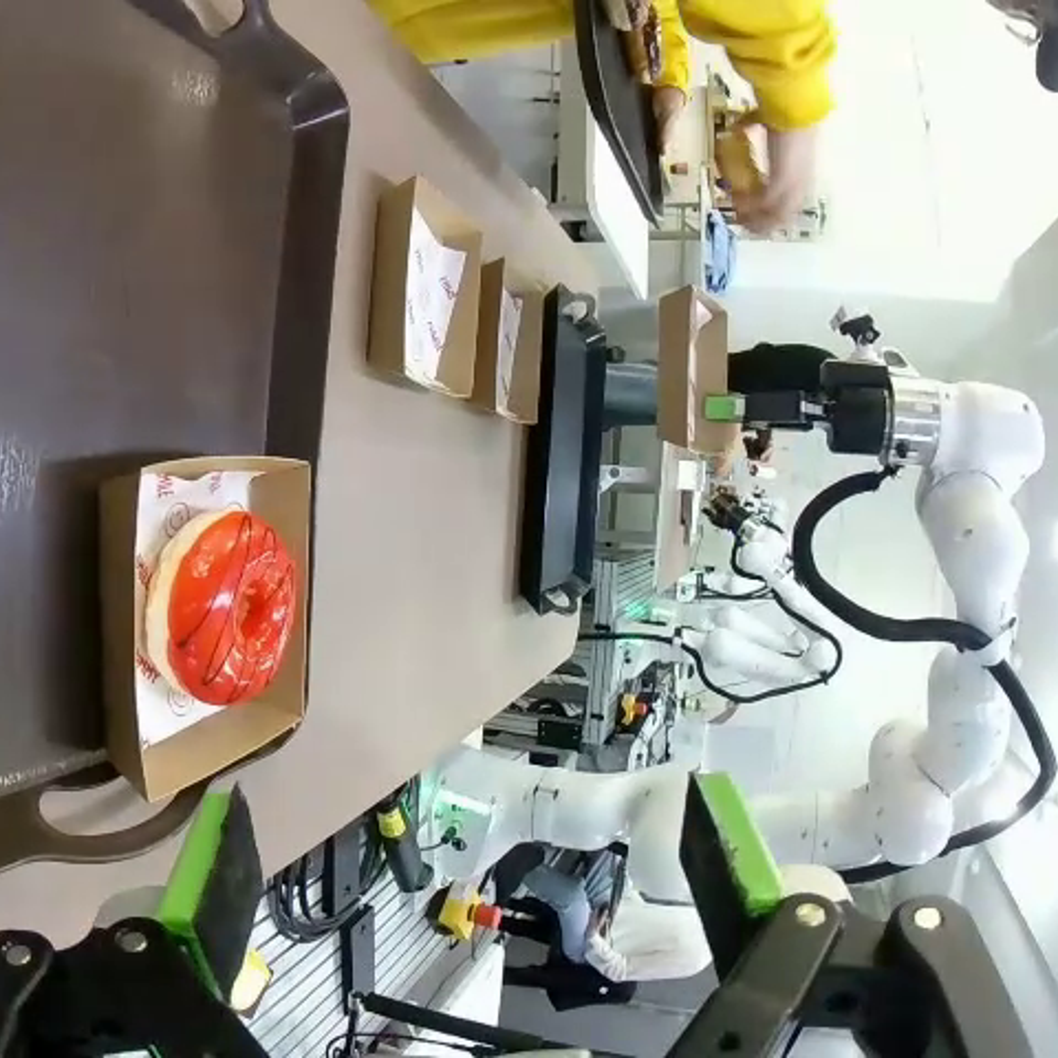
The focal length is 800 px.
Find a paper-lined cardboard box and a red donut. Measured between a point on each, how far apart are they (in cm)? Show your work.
Paper-lined cardboard box: at (523, 314), depth ≈ 82.8 cm
Red donut: at (219, 616), depth ≈ 34.0 cm
Gap in the image plane ≈ 32.2 cm
Depth gap = 82.8 - 34.0 = 48.8 cm
Straight-line distance = sqrt(gap in the image plane^2 + depth gap^2) = sqrt(32.2^2 + 48.8^2) = 58.5 cm
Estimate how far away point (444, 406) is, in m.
0.664
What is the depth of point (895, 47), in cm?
358.0
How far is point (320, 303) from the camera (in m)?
0.426
